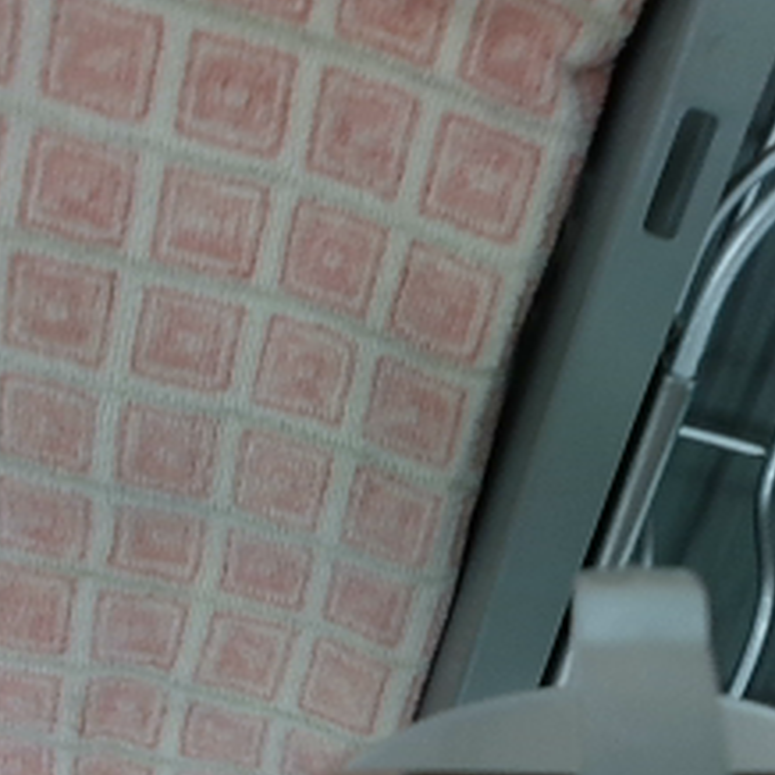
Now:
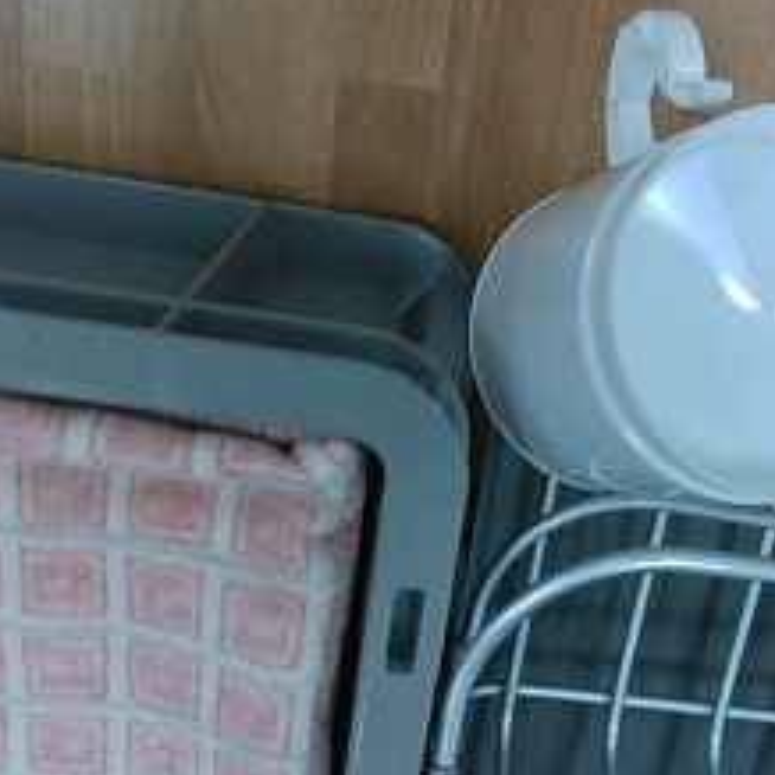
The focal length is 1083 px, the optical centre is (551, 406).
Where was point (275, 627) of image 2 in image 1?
[498, 180]
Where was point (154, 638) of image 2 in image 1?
[332, 195]
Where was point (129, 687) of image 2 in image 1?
[283, 268]
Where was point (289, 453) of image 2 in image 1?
out of view
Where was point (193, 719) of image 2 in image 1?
[359, 315]
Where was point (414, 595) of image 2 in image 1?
[703, 123]
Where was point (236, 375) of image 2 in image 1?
out of view
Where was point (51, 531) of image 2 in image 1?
[235, 16]
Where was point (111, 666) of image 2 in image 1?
[269, 230]
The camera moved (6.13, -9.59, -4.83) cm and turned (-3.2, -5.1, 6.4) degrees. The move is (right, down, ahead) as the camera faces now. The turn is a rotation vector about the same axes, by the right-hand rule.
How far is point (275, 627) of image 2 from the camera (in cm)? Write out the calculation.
Same point in image 1: (498, 180)
Lens distortion: small
Corrected for the turn = (498, 180) rotated by (3.2, 5.1, -6.4) degrees = (566, 119)
Parallax in y = 119 − 627 = -508 px
Pixels from centre = 119 − 406 = -287 px
Depth = (focal length × move down − pixels from centre × move ahead) ÷ parallax = (1083 × (-9.59) − (-287) × (-4.83)) ÷ (-508) = (-10385.97 − 1386.21) ÷ (-508) = -11772.18 ÷ (-508) = 23.2 cm
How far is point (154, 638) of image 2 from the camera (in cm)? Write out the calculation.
Same point in image 1: (332, 195)
Lens distortion: small
Corrected for the turn = (332, 195) rotated by (3.2, 5.1, -6.4) degrees = (403, 156)
Parallax in y = 156 − 638 = -482 px
Pixels from centre = 156 − 406 = -250 px
Depth = (focal length × move down − pixels from centre × move ahead) ÷ parallax = (1083 × (-9.59) − (-250) × (-4.83)) ÷ (-482) = (-10385.97 − 1207.5) ÷ (-482) = -11593.47 ÷ (-482) = 24.1 cm
